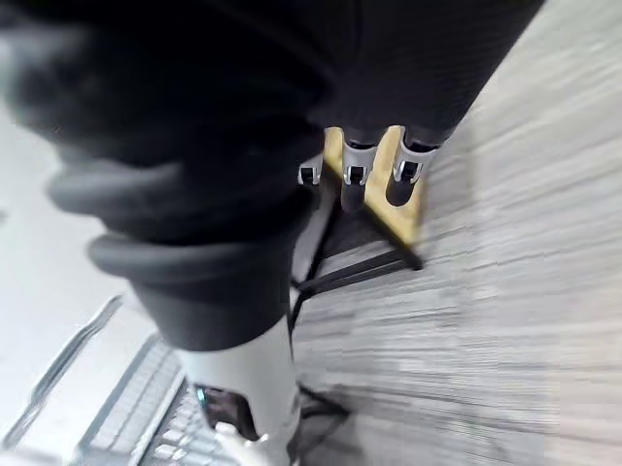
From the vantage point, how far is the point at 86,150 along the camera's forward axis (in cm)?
4.9

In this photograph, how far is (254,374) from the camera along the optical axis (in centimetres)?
12.3

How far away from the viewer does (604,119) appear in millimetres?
709

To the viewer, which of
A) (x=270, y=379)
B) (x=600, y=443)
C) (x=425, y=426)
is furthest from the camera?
(x=425, y=426)

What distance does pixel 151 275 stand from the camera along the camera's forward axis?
6.3 cm

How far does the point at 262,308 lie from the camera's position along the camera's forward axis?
0.252ft

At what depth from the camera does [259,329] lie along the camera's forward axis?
9.4cm

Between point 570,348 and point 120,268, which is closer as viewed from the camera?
point 120,268

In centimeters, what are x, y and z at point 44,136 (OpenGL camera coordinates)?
(-4.3, 1.8, -4.8)

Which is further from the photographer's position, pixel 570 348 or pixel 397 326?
pixel 397 326

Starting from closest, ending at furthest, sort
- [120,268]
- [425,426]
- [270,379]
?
[120,268]
[270,379]
[425,426]

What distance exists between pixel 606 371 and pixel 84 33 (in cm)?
71.2

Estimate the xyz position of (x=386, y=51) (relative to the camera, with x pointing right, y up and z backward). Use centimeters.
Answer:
(1.5, 3.6, -5.4)

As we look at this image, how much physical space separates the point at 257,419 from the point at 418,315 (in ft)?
2.445

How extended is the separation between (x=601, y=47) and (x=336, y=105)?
4.229ft

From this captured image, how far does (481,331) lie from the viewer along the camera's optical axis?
65.3 cm

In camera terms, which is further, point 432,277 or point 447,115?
point 432,277

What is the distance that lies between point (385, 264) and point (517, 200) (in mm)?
397

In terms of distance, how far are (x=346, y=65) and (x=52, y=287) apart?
102.6 centimetres

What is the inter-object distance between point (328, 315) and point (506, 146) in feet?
2.604

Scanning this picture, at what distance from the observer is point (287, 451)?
0.497 feet

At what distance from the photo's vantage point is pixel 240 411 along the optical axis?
13.2 cm

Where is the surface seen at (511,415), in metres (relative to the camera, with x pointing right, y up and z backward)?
(0.376, -0.308, -0.529)
